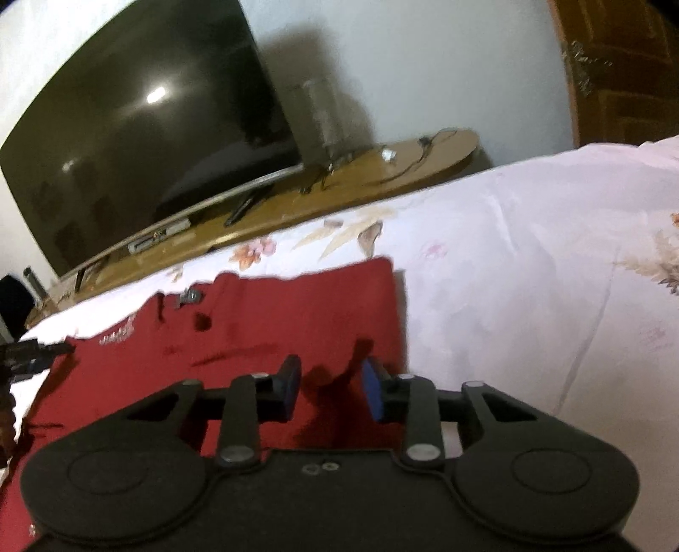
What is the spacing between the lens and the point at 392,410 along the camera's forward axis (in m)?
0.09

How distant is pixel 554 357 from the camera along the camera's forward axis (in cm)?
14.5

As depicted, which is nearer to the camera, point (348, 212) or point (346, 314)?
point (346, 314)

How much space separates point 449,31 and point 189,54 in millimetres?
778

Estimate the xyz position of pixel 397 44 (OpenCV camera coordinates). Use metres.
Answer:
(0.208, -0.763, 0.748)

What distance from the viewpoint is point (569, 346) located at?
0.14 metres

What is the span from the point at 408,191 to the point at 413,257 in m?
0.43

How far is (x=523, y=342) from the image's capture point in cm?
16.2

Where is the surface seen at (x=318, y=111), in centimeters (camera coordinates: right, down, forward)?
(-3.3, -49.7, 78.1)

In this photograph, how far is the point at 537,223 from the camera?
0.24m

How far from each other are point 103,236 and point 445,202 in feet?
3.48

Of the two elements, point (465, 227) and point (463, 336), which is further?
point (465, 227)

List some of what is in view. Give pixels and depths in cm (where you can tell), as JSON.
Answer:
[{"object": "wooden door", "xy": [624, 68]}, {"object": "red garment", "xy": [276, 314]}, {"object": "floral bedsheet", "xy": [531, 255], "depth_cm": 21.6}]

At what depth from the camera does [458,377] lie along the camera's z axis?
162 mm

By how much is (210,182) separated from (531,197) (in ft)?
2.51

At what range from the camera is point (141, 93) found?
61.8 cm

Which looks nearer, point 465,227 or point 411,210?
point 465,227

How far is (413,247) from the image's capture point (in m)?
0.28
